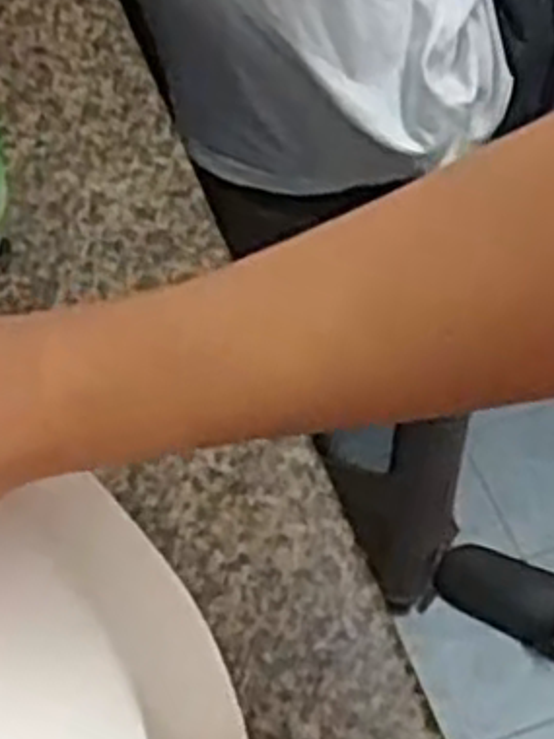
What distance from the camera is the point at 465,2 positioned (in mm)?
972

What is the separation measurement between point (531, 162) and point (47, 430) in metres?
0.17

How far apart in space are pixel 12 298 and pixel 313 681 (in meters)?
0.29

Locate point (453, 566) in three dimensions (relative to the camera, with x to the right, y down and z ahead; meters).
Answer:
(0.215, 0.240, 1.531)

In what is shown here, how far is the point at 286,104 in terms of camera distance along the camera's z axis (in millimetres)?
1031

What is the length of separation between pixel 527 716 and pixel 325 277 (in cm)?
120.4

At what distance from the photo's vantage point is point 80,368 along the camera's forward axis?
0.39 m

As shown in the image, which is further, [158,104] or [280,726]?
[158,104]

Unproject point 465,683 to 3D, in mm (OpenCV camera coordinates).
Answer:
(222, 370, 1481)

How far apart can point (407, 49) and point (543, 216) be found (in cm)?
66.2

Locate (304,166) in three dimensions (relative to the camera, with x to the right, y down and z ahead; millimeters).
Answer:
(23, -174, 1079)

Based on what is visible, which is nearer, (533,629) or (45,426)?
(45,426)

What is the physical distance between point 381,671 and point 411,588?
2.953 ft

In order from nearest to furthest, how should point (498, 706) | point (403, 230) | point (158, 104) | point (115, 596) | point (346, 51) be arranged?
point (403, 230) < point (115, 596) < point (158, 104) < point (346, 51) < point (498, 706)

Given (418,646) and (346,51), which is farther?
(418,646)

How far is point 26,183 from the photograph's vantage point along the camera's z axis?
0.80m

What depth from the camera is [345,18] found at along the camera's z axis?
941 mm

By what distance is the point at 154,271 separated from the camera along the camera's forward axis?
0.77m

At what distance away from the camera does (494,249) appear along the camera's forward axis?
353mm

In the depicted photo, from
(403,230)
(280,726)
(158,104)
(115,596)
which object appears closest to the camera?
(403,230)

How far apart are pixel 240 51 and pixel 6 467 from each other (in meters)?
0.68

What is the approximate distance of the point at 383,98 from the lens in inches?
38.21

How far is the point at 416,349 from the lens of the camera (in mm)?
368
